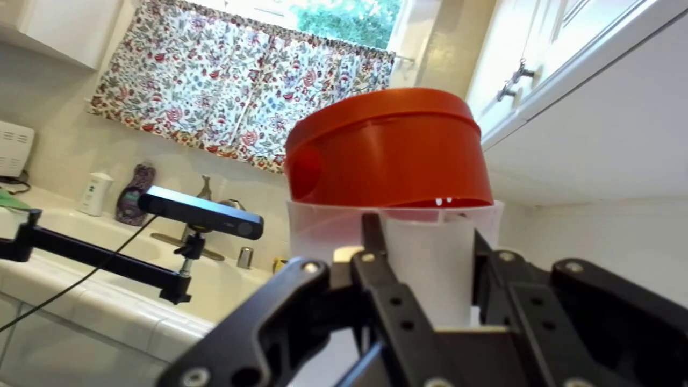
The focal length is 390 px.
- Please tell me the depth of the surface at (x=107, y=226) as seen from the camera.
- Somewhere near 1.25 meters.
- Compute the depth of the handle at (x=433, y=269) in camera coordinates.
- Maybe 0.13 meters.
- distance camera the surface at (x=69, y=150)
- Somewhere near 1.48 meters.
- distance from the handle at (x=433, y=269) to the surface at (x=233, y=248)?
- 1.19 meters
